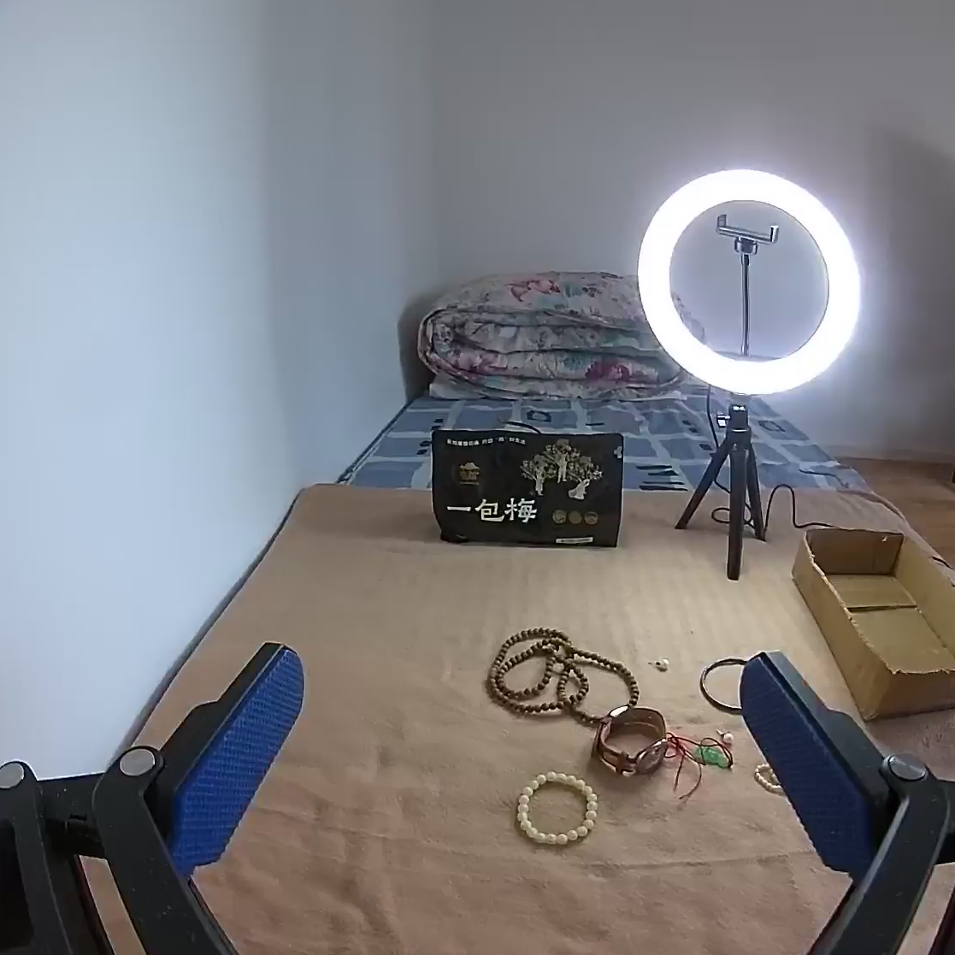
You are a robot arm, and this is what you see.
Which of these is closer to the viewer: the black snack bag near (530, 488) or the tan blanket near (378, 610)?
The tan blanket.
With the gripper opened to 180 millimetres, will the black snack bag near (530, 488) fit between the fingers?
Yes.
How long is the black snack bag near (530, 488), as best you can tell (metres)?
0.238 metres.
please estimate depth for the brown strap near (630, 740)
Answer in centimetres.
38.6 centimetres.
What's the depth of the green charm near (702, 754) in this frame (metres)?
0.366 metres.
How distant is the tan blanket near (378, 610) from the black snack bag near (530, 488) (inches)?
9.3 inches.
